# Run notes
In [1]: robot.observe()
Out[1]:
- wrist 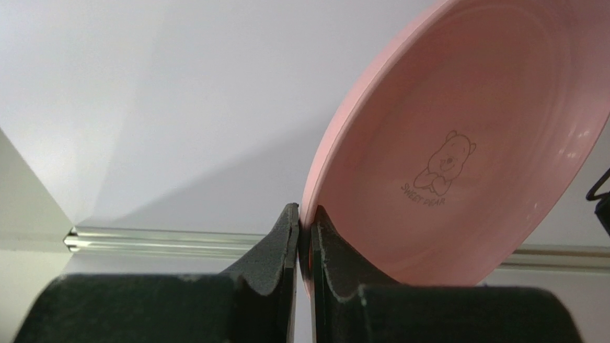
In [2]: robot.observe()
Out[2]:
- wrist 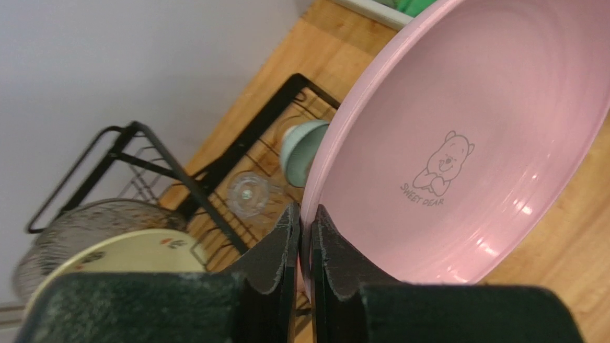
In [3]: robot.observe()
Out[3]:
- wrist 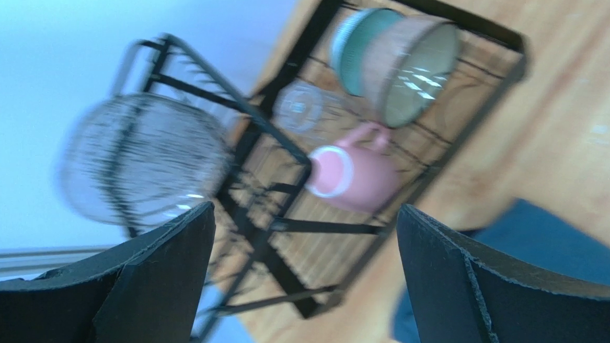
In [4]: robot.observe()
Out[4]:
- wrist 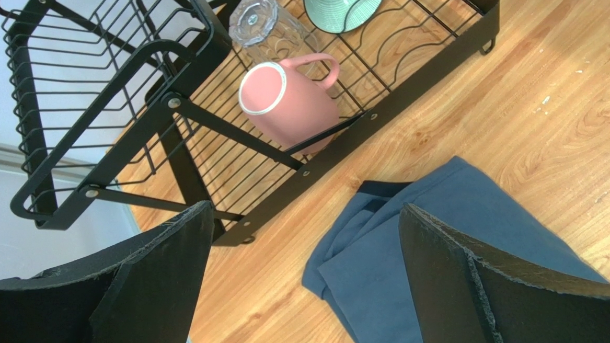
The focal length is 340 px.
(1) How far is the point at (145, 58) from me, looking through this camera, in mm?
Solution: 201
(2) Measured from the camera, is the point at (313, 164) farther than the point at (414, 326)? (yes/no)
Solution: Yes
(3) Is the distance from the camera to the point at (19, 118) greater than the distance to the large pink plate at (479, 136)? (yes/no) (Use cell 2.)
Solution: Yes
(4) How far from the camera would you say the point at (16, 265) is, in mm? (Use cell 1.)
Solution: 606
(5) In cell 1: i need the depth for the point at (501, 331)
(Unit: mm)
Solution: 31
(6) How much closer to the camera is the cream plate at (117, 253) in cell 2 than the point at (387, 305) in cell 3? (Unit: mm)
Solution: 145
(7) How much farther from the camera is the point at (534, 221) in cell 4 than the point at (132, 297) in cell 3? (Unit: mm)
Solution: 223
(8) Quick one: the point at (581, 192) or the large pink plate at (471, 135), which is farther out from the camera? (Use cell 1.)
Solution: point at (581, 192)
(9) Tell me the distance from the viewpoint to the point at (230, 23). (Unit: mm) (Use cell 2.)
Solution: 564
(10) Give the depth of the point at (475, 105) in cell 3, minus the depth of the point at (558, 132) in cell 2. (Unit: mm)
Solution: 212
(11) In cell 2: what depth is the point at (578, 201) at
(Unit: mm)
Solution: 431
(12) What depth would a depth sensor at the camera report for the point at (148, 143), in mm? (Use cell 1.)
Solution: 448
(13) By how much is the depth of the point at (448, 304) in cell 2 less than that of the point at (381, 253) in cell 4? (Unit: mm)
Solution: 312
